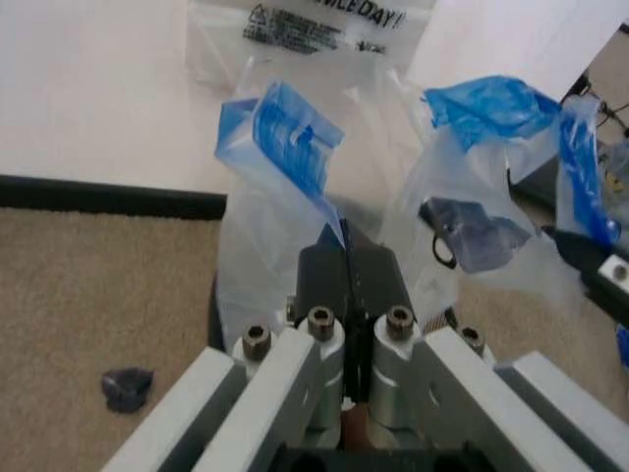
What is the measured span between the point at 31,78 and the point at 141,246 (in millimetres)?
220

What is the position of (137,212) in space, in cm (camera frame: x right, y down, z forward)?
(-30.2, -3.3, 54.6)

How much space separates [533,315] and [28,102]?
996 mm

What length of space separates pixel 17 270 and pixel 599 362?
1154 millimetres

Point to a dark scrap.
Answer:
(128, 385)

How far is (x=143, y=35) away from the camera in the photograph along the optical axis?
1.251ft

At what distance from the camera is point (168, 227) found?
0.563 metres

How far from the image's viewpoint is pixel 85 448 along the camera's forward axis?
0.386 meters

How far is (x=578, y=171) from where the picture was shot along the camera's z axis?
0.186 metres

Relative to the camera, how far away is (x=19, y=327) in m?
0.424

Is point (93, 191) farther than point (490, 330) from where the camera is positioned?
No

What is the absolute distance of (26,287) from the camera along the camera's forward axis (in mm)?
448

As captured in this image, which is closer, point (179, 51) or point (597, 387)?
point (179, 51)

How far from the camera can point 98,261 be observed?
49.8 cm

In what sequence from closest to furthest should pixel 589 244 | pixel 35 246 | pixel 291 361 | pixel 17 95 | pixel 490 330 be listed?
pixel 291 361, pixel 589 244, pixel 17 95, pixel 35 246, pixel 490 330

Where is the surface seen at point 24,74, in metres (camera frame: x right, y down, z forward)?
(-0.348, -0.149, 0.382)

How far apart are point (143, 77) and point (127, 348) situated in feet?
0.925

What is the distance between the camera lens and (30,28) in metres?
0.354

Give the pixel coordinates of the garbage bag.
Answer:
(284, 138)
